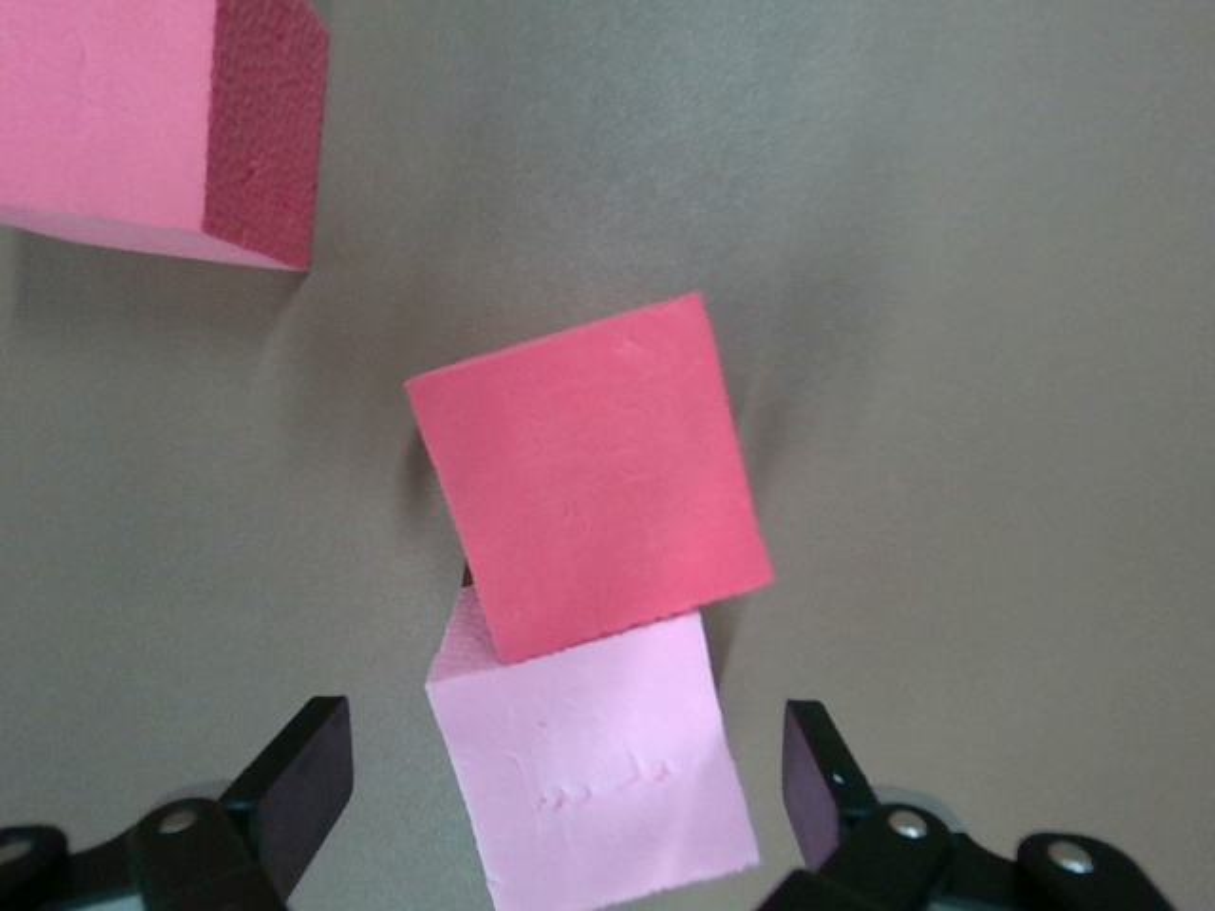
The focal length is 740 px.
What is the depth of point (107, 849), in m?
0.106
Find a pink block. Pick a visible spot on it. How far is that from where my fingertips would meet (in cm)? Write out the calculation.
Where the fingertips would meet: at (567, 741), depth ~ 16.4 cm
Pink block: at (583, 446), depth ~ 14.5 cm
Ahead = object depth - fingertip depth = 14.5 - 16.4 = -1.9 cm
Right of the fingertips ~ 0.4 cm
Down from the fingertips ~ -6.5 cm
Total distance = sqrt(ahead**2 + right**2 + down**2) = sqrt((-1.9)**2 + 0.4**2 + (-6.5)**2) = 6.8 cm
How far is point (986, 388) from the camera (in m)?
0.211
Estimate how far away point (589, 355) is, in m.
0.143
